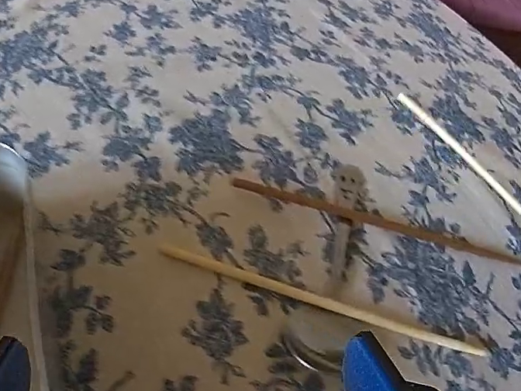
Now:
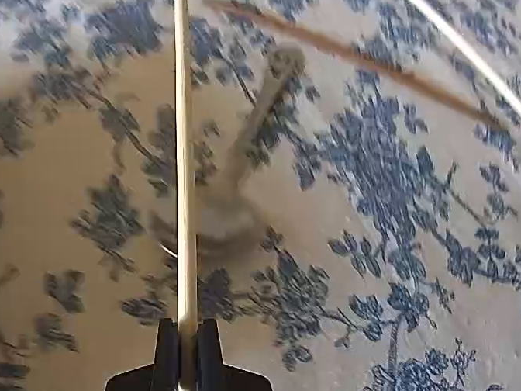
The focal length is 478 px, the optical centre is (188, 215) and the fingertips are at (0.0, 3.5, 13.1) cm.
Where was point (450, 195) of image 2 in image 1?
[489, 303]
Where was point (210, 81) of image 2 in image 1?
[290, 201]
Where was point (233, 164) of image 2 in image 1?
[318, 282]
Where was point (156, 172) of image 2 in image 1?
[253, 287]
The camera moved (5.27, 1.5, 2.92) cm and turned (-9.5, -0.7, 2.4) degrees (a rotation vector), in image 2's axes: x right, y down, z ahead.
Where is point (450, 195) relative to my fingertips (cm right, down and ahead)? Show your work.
In image 1: (489, 303)
Lens distortion: too large to triangulate
Depth ≈ 21.8 cm
Right of the camera ≈ 13.4 cm
Down from the camera ≈ -1.0 cm
Offset = (right, down, depth) - fingertips = (13.4, -1.0, 21.8) - (0.0, 3.5, 13.1) = (13.4, -4.5, 8.7) cm
Between the fingers? no
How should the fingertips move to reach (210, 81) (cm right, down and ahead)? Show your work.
In image 1: (290, 201)
Lens distortion: small
Without the rotation = (290, 201) rotated by (9.5, 0.7, -2.4) degrees = (296, 116)
Disparity in x = 296 - 210 = 86 px
Pixels from centre = 296 - 188 = 108 px
Depth = (focal length × move right - pixels from centre × move ahead) / disparity = (478 × 5.27 - 108 × 2.92) / 86 = (2519.06 - 315.36) / 86 = 2203.7 / 86 = 25.6 cm
Right of the camera ≈ 1.2 cm
Down from the camera ≈ -7.4 cm
Offset = (right, down, depth) - fingertips = (1.2, -7.4, 25.6) - (0.0, 3.5, 13.1) = (1.2, -10.9, 12.5) cm
Between the fingers? no
